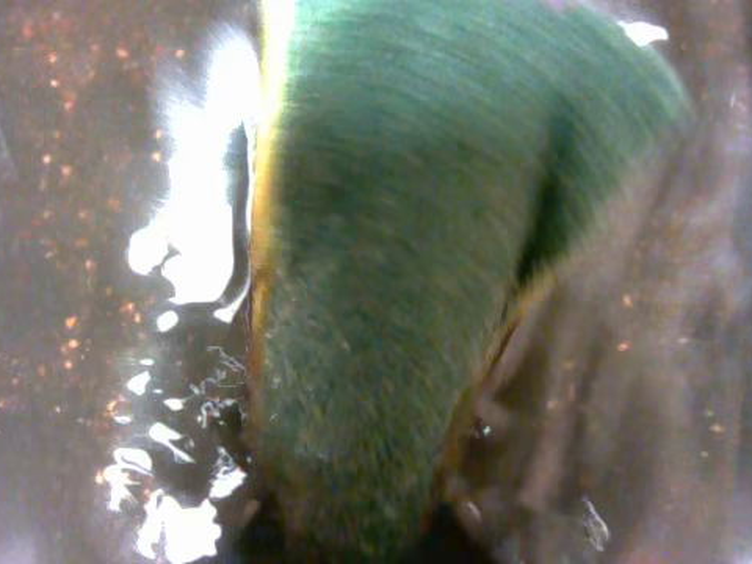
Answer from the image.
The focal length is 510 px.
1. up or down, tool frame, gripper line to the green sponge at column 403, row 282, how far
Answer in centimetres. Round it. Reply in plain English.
Moving 4 cm up aligns it.
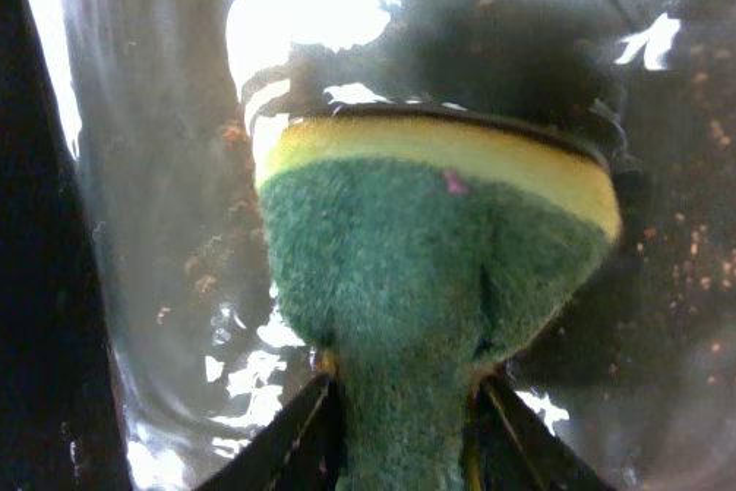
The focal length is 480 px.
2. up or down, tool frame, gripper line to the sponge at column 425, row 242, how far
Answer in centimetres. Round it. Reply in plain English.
Moving 3 cm up aligns it.
